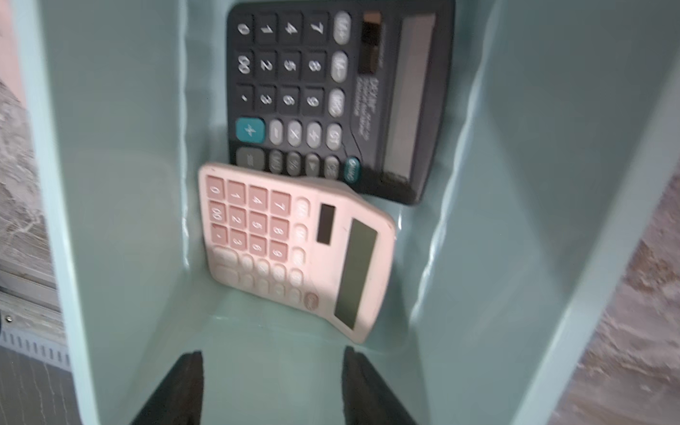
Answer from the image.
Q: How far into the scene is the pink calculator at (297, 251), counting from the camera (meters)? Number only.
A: 0.230
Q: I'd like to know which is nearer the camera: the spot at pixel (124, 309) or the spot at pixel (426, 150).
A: spot at pixel (124, 309)
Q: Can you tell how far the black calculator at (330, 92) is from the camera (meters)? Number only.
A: 0.207
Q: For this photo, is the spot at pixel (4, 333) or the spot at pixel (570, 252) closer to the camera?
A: spot at pixel (570, 252)
